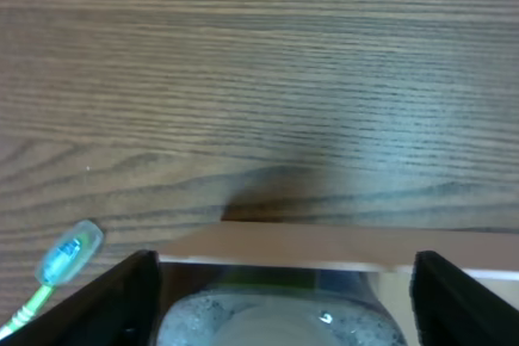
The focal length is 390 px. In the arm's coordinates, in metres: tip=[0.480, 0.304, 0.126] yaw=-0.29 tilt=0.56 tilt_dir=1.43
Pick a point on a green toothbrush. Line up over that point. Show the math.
Green toothbrush: pixel (72, 252)
Going straight down, the gripper lands at: (289, 246)
Gap right in the picture ≈ -0.130 m
Gap up in the picture ≈ -0.020 m
Picture right, in the arm's axes = (cos(yaw), sin(yaw)) = (cos(-0.29), sin(-0.29)) = (0.958, -0.286)
Picture up, in the arm's axes = (-sin(yaw), cos(yaw)) = (0.286, 0.958)
Move = gap right × picture right + gap up × picture up = -0.130 × (0.958, -0.286) + (-0.020) × (0.286, 0.958) = (-0.130, 0.018) m
Goal = tip + move = (0.480, 0.304) + (-0.130, 0.018) = (0.350, 0.322) m
Distance to move = √((-0.130)² + 0.018²) = 0.131 m
Lined up before the move (within 0.02 m)? 0.131 ≥ 0.02, so no
